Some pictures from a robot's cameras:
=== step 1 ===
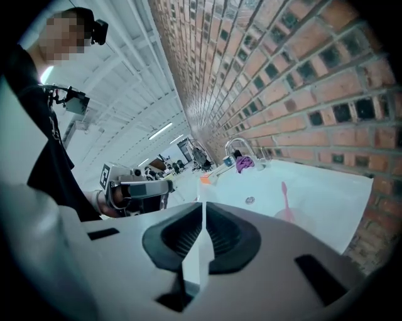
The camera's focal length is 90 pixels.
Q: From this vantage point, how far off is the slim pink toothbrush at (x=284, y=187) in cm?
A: 20.2cm.
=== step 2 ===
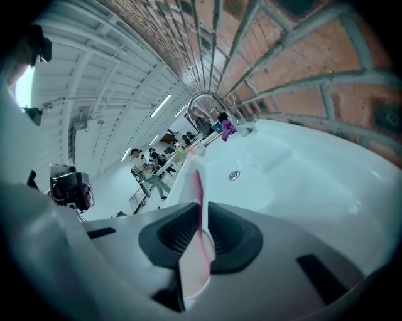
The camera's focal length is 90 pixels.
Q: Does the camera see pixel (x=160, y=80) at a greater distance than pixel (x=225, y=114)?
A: Yes.
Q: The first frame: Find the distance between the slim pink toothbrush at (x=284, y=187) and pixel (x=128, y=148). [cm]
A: 551.0cm.
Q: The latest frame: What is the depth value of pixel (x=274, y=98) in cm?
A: 15.7cm.
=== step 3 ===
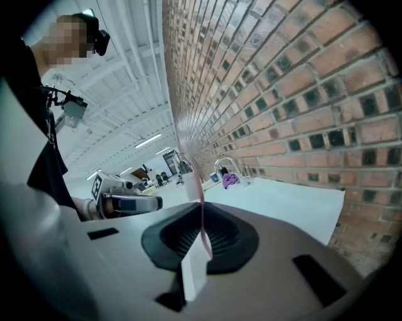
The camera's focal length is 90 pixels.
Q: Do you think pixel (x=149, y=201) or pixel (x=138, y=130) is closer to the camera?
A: Pixel (x=149, y=201).
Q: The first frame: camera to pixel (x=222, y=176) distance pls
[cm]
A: 80.8cm.
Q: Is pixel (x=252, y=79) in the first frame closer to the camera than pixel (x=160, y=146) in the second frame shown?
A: Yes.
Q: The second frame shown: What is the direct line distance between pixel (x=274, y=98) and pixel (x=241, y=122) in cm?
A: 18.1cm.
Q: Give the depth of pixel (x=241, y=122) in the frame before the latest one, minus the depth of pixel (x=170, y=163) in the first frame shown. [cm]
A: -499.6cm.
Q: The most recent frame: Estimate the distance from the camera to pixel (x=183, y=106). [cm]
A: 123.3cm.
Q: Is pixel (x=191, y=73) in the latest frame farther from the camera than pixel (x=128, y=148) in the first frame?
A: No.
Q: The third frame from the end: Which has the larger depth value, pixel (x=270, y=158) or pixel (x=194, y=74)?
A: Pixel (x=194, y=74).
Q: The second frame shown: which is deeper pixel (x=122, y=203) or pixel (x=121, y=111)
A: Pixel (x=122, y=203).
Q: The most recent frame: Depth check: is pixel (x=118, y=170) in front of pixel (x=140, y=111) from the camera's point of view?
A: No.
